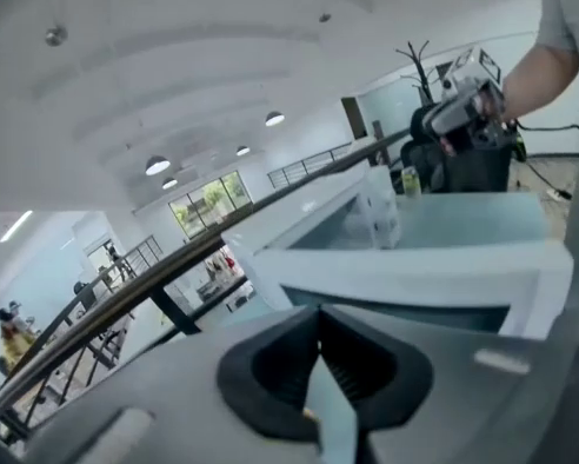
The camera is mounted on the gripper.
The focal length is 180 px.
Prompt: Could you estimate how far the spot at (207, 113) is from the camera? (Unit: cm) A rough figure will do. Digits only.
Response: 396

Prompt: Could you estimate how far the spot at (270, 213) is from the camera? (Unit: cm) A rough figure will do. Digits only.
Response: 48

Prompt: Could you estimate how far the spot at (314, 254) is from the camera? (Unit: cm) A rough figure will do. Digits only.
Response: 21

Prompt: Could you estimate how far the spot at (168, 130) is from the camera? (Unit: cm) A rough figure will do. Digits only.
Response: 376

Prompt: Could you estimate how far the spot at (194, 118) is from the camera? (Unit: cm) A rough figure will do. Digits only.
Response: 388

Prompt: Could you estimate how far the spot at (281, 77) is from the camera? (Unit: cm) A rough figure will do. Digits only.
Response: 370

